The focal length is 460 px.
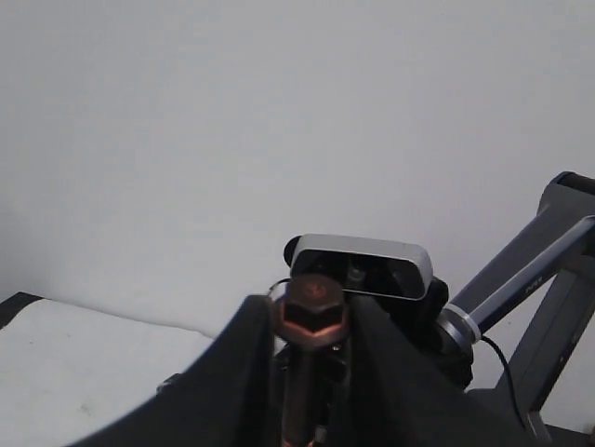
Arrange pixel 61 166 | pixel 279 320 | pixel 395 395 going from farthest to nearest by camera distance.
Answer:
pixel 61 166, pixel 279 320, pixel 395 395

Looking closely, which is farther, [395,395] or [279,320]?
[279,320]

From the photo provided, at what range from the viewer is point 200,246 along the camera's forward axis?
2.362ft

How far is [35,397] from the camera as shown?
0.588m

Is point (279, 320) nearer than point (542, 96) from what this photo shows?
Yes

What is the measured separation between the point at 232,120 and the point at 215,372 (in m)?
0.580

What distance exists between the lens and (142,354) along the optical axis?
2.379 feet

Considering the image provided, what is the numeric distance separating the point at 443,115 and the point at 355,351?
554mm

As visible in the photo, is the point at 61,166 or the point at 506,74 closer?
the point at 506,74

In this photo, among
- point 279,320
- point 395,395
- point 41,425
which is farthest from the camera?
point 41,425

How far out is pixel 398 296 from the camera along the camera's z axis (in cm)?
25.4

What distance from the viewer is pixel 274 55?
1.957ft

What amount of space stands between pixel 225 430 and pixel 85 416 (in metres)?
0.620

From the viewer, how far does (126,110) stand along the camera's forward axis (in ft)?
2.116

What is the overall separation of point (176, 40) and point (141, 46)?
48 millimetres

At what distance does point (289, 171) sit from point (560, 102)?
0.360 m

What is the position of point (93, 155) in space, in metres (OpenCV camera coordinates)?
(-0.299, -0.071, 0.676)

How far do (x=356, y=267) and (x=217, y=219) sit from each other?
47.5 centimetres

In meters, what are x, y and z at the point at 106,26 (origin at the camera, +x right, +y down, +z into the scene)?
(-0.249, -0.230, 0.603)

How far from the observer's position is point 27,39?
61.9cm

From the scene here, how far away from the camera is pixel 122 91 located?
635 mm

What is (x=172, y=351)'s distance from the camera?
0.752 metres

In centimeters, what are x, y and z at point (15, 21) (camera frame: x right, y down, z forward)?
(-37.4, -24.0, 61.2)
